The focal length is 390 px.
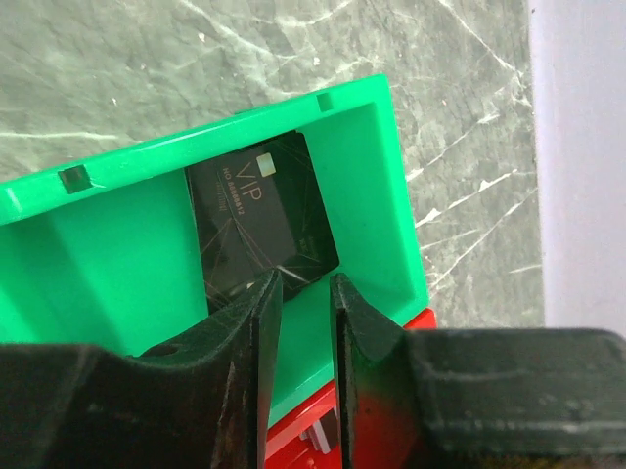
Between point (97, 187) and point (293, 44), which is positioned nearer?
point (97, 187)

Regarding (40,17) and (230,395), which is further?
(40,17)

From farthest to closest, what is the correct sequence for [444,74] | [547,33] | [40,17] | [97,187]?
1. [547,33]
2. [444,74]
3. [40,17]
4. [97,187]

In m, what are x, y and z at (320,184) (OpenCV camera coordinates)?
(0.000, -0.027, 0.222)

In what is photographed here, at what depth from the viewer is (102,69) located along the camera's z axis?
17.2 cm

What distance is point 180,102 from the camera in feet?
0.634

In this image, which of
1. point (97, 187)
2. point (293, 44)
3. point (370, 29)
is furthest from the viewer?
point (370, 29)

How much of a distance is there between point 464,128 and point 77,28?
275 millimetres

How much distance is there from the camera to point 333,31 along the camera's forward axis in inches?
9.34

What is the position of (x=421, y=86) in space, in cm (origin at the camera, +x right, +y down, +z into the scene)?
(7.5, -10.9, 28.7)

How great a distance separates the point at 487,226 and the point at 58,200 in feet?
1.138

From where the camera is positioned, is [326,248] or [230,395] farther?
[326,248]

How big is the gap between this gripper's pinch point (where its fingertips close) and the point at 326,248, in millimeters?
86

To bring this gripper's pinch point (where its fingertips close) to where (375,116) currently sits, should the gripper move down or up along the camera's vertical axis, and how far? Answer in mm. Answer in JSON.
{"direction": "up", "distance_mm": 67}

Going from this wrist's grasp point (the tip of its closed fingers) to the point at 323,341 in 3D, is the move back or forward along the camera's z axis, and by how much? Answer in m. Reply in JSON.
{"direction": "forward", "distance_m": 0.035}

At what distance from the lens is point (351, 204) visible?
20.6 centimetres

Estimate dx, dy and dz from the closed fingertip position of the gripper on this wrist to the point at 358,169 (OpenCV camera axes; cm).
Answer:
(2.2, -4.7, 4.0)

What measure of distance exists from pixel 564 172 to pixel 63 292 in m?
0.454

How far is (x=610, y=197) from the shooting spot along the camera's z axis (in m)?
0.381

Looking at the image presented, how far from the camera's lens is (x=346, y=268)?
23.7 cm

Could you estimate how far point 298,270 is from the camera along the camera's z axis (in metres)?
0.230

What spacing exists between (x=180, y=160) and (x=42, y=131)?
0.089 meters

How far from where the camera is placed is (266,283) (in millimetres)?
128

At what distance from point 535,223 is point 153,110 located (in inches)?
15.43

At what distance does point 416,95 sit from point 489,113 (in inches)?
3.78

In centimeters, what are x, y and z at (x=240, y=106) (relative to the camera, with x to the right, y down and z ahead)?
(-4.4, -6.9, 21.1)

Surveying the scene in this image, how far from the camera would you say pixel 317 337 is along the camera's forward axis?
0.189 meters
